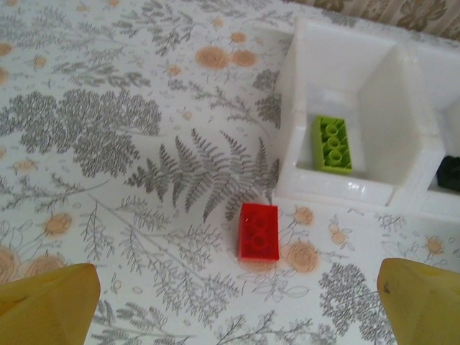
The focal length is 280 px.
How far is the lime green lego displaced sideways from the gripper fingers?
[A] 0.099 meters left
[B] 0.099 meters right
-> B
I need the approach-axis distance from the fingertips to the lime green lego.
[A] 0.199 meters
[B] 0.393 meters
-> A
